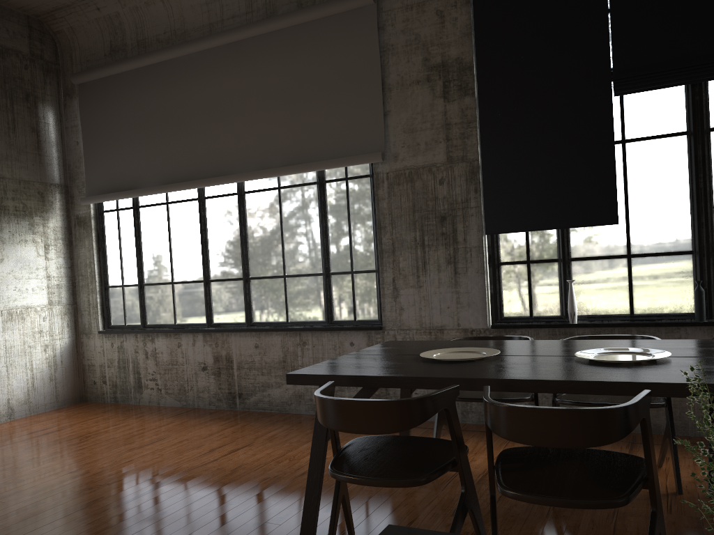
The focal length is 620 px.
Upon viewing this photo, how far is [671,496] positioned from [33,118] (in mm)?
8397

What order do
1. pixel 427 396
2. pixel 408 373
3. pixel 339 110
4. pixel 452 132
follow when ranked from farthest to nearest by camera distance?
1. pixel 339 110
2. pixel 452 132
3. pixel 408 373
4. pixel 427 396

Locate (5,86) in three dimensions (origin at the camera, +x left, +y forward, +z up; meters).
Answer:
(4.46, 7.86, 2.55)

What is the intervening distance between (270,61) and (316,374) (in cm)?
456

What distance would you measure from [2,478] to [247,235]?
356 centimetres

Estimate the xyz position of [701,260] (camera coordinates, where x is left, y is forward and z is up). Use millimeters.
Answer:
(-2964, 5324, 235)

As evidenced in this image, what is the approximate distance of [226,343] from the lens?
24.8 ft

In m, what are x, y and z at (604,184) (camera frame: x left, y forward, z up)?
(-2.24, 5.59, 0.93)

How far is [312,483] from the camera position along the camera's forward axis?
12.5 feet

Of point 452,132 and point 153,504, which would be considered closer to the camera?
point 153,504

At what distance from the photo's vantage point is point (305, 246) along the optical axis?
7108 mm

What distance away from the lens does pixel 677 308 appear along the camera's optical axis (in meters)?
5.46

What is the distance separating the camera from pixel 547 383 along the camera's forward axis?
3124 mm

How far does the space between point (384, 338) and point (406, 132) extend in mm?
2174

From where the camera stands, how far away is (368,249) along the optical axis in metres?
6.76

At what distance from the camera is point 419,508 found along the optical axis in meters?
4.13

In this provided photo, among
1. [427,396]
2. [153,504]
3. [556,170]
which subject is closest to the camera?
[427,396]

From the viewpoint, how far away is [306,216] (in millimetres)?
7082

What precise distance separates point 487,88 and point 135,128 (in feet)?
15.0

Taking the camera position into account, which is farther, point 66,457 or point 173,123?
point 173,123

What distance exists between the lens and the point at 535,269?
5.98 m

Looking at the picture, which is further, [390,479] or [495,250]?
[495,250]

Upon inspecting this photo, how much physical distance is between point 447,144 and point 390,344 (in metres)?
2.34
